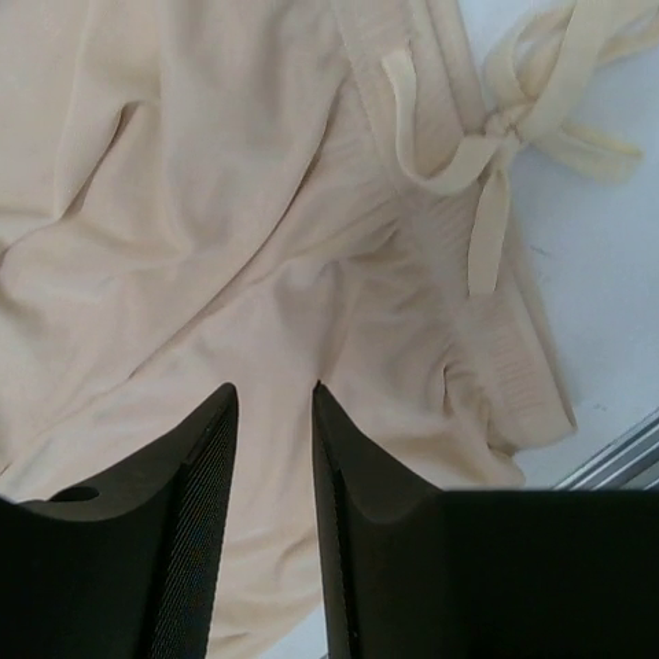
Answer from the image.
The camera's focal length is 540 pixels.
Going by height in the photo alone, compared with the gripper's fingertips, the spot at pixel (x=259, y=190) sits higher.
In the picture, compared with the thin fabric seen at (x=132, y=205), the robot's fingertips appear lower.
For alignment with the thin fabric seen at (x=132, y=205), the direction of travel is left.
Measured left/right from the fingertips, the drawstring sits 0.109 m to the right.
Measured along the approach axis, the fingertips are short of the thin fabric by 0.108 m.
